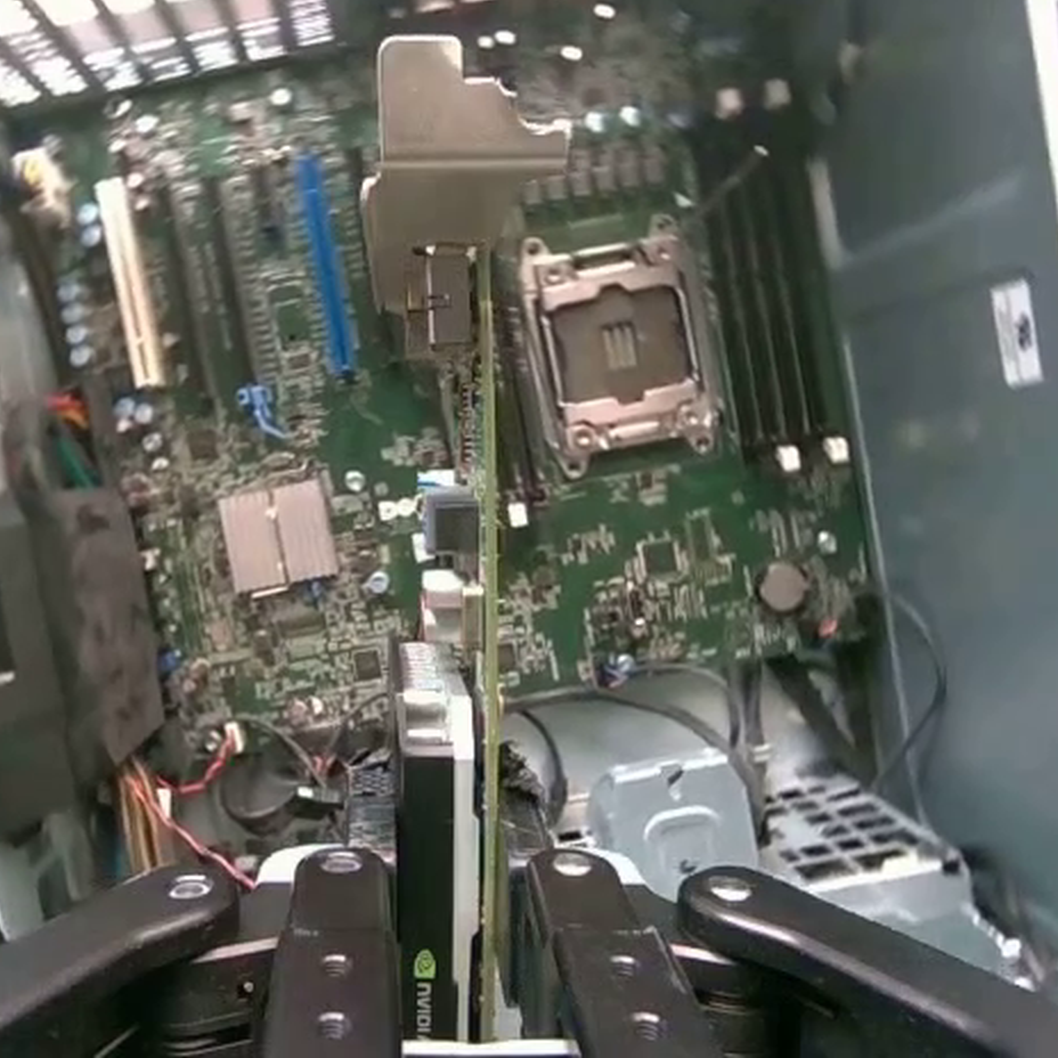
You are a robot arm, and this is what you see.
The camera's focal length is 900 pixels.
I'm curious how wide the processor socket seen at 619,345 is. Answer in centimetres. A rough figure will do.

Around 7 centimetres across.

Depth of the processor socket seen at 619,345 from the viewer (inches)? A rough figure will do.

The camera is 15 inches from the processor socket seen at 619,345.

